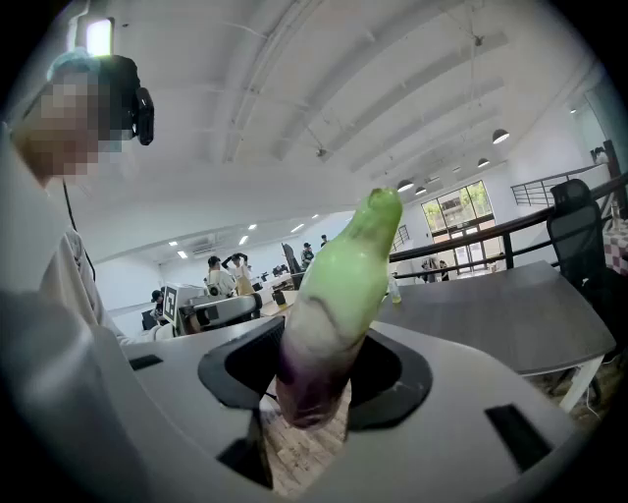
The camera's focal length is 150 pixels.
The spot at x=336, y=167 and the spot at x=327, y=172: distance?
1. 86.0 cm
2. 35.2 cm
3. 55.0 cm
3.

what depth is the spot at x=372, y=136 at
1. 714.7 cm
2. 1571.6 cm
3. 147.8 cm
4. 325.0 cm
4.

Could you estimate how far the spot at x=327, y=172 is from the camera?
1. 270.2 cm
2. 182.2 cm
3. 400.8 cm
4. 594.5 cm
3.

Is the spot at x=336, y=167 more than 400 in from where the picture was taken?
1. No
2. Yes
1.

